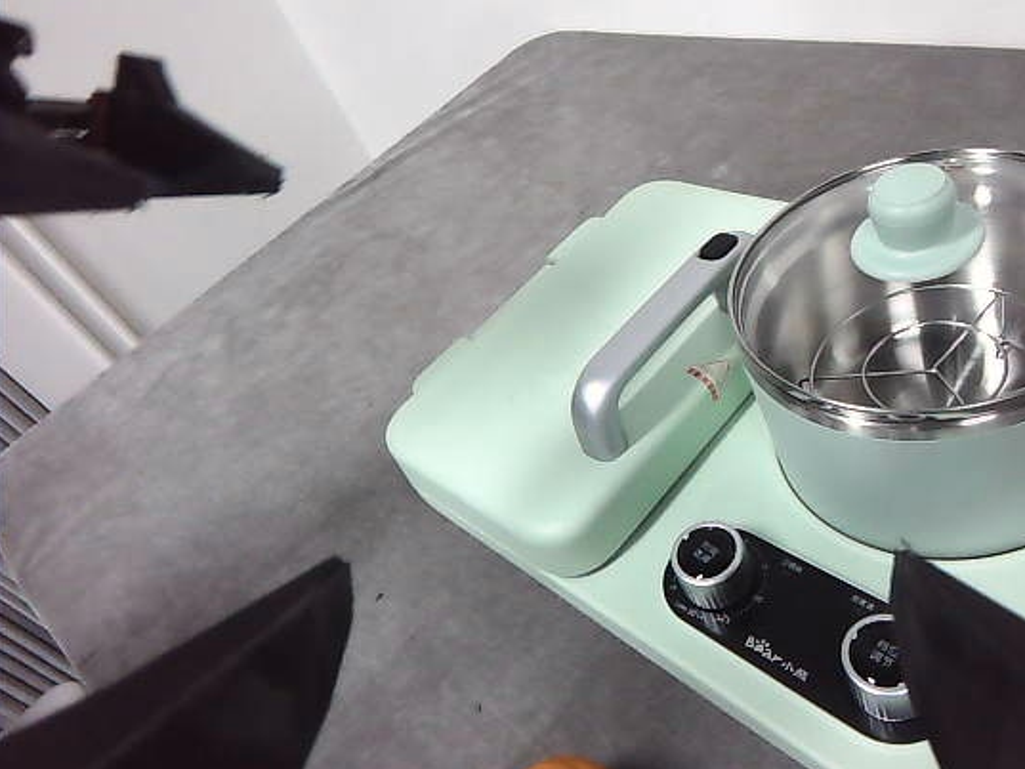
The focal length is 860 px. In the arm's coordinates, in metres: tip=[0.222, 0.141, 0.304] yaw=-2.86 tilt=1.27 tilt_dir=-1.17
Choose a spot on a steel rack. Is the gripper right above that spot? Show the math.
Steel rack: pixel (940, 371)
Spot straight below the gripper: below the picture
Error right in the picture ≈ 0.083 m
Error up in the picture ≈ 0.216 m
Picture right, in the arm's axes = (cos(yaw), sin(yaw)) = (cos(-2.86), sin(-2.86)) = (-0.961, -0.278)
Picture up, in the arm's axes = (-sin(yaw), cos(yaw)) = (0.278, -0.961)
Move = error right × picture right + error up × picture up = 0.083 × (-0.961, -0.278) + 0.216 × (0.278, -0.961) = (-0.020, -0.231) m
Target = tip + move = (0.222, 0.141) + (-0.020, -0.231) = (0.202, -0.090) m
Distance to move = √((-0.020)² + (-0.231)²) = 0.232 m
Lined up (within 0.02 m)? 0.232 ≥ 0.02, so no
